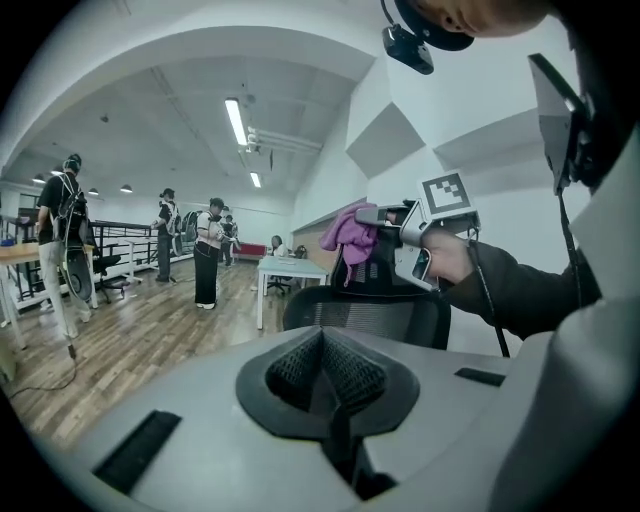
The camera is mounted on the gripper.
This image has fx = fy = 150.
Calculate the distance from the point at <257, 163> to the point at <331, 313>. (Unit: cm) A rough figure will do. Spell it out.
Four hundred three centimetres.

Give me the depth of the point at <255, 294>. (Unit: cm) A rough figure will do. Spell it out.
Two hundred sixty-five centimetres.

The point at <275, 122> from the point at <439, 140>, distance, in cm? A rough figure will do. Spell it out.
Three hundred centimetres.

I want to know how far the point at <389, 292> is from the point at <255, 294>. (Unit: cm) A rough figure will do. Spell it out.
Two hundred seventy-five centimetres.

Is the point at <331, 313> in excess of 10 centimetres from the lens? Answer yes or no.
Yes.

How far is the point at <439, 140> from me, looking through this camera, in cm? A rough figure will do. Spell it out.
Thirty-eight centimetres.

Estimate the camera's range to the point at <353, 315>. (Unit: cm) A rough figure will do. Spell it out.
Thirty-four centimetres.

